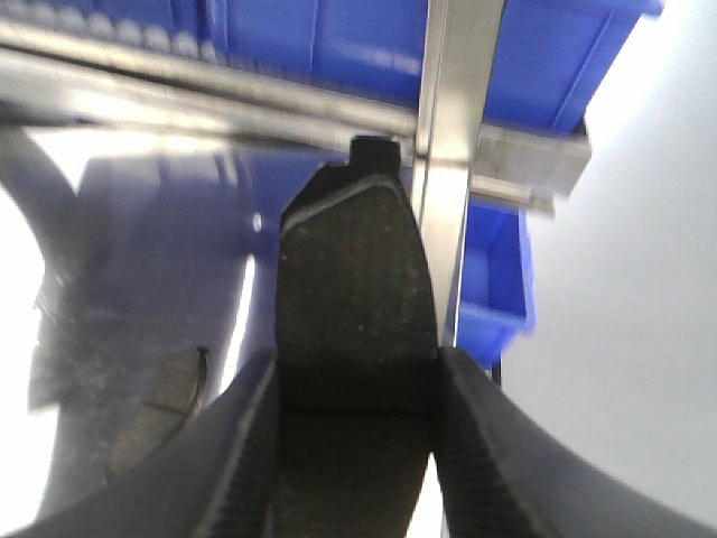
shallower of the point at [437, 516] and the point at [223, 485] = The point at [223, 485]
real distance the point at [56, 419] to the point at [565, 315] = 145.2cm
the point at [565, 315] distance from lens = 160.0cm
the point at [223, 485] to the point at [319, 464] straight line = 5.3cm
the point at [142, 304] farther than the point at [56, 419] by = 7.6cm
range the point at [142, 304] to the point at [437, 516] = 28.8cm
